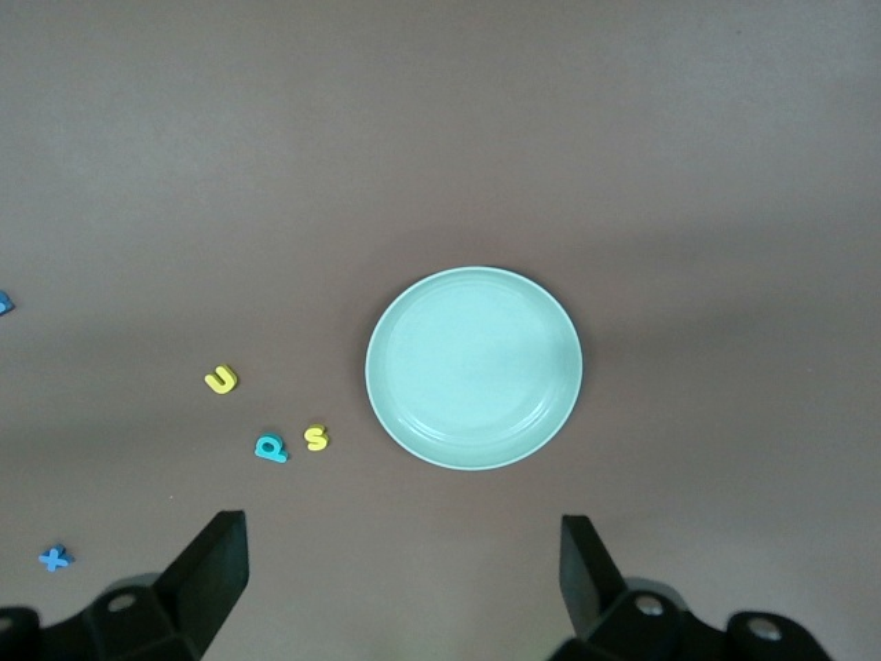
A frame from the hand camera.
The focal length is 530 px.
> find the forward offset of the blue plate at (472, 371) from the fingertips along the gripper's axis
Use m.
0.344 meters
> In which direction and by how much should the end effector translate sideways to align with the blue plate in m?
Right 0.042 meters
